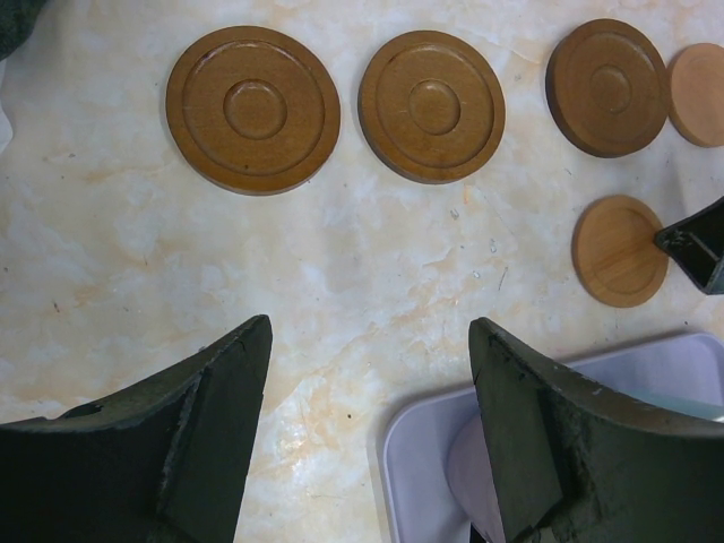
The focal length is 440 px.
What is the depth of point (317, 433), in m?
0.293
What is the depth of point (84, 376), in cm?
26.1
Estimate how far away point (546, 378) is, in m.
0.092
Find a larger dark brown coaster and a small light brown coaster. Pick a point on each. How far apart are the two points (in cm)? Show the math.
Larger dark brown coaster: pixel (606, 79), depth ≈ 35.0 cm
Small light brown coaster: pixel (619, 265), depth ≈ 34.7 cm
Offset across the image ≈ 14.9 cm
Depth offset = 35.0 - 34.7 = 0.3 cm
Distance = √(offset across the image² + depth offset²) = √(14.9² + 0.3²) = 14.9 cm
